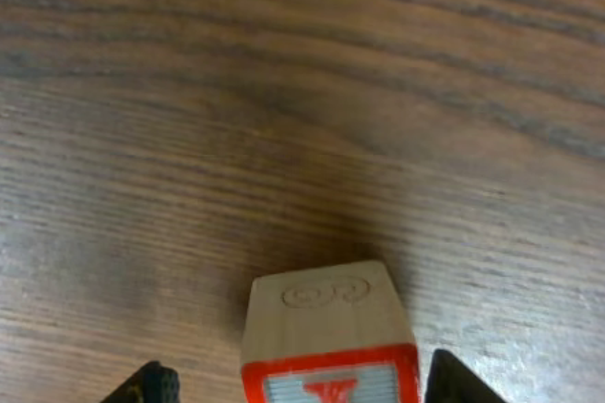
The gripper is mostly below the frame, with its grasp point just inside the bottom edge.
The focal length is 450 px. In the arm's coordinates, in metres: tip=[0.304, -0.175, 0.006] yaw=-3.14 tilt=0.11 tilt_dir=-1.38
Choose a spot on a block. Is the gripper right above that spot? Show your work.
Block: pixel (329, 344)
Going straight down, the gripper lands at: (281, 384)
Offset right in the picture ≈ 0.009 m
Offset up in the picture ≈ 0.020 m
Picture right, in the arm's axes = (cos(yaw), sin(yaw)) = (cos(-3.14), sin(-3.14)) = (-1.000, -0.002)
Picture up, in the arm's axes = (-sin(yaw), cos(yaw)) = (0.002, -1.000)
Move = offset right × picture right + offset up × picture up = 0.009 × (-1.000, -0.002) + 0.020 × (0.002, -1.000) = (-0.009, -0.020) m
Goal = tip + move = (0.304, -0.175) + (-0.009, -0.020) = (0.295, -0.195) m
Distance to move = √((-0.009)² + (-0.020)²) = 0.022 m
Lined up (within 0.02 m)? 0.022 ≥ 0.02, so no
